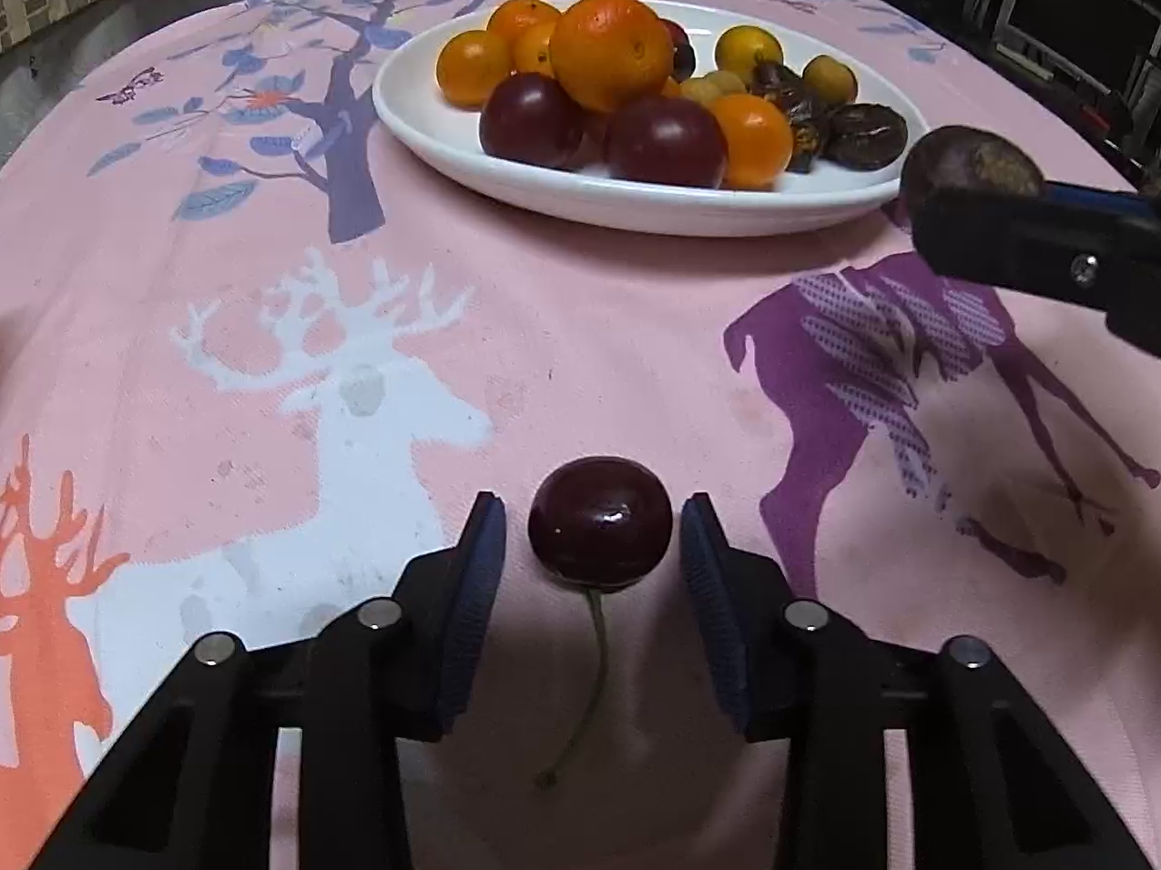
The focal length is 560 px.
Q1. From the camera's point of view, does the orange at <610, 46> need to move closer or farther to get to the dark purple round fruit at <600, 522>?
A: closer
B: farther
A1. A

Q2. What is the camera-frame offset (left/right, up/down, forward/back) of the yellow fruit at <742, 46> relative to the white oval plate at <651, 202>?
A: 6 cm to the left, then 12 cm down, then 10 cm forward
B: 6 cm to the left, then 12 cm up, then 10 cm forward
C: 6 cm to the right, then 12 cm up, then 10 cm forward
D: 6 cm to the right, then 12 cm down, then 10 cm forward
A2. C

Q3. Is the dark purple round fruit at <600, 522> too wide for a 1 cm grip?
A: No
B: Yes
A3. B

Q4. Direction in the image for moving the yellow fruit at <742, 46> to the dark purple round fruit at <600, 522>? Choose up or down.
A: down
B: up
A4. A

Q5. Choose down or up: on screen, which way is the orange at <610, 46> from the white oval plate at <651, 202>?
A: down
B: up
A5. B

